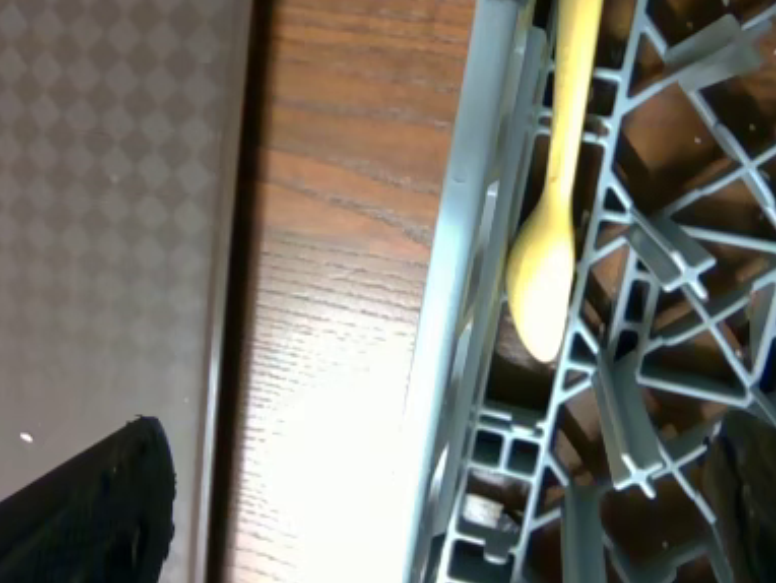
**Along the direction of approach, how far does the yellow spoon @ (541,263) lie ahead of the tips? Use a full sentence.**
Measured along the approach axis, the fingertips are short of the yellow spoon @ (541,263) by 12.3 centimeters.

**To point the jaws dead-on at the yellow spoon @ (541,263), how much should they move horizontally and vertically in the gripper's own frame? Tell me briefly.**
The gripper should go 3.7 centimeters right and 3.0 centimeters down.

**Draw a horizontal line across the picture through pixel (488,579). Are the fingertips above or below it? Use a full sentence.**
In the picture, the fingertips are above pixel (488,579).

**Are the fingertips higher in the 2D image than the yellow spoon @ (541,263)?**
No.

